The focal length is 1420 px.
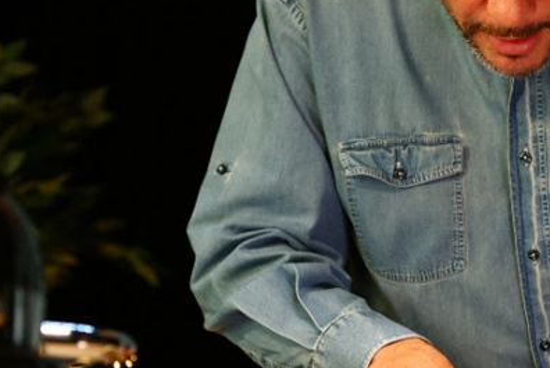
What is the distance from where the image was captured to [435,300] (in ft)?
5.92

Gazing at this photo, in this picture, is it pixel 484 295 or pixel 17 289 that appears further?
pixel 484 295

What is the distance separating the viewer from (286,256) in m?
1.73

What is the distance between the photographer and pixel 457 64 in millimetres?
1836

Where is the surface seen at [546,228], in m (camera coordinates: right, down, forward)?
(0.34, 0.06, 1.75)

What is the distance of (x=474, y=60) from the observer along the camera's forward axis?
1831 millimetres

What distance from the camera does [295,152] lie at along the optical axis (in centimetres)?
183

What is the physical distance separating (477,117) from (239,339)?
0.41m

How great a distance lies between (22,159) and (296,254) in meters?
1.63

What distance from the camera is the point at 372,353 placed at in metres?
1.57

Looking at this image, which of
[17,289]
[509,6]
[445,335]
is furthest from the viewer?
[445,335]

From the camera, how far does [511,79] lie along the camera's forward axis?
1.77 meters

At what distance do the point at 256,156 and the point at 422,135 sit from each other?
0.22 meters

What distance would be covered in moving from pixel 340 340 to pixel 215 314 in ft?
0.74

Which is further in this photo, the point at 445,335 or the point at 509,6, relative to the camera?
the point at 445,335

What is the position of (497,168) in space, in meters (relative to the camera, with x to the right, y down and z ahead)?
(0.28, -0.02, 1.79)

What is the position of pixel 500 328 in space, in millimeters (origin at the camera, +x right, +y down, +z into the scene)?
(285, 182, 1779)

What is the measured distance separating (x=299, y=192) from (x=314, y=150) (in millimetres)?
69

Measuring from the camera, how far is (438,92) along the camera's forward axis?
6.02 ft

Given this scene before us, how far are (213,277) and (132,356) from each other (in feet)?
3.29

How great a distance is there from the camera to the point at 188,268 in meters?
3.87

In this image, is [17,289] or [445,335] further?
[445,335]

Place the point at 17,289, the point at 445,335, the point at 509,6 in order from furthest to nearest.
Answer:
1. the point at 445,335
2. the point at 509,6
3. the point at 17,289
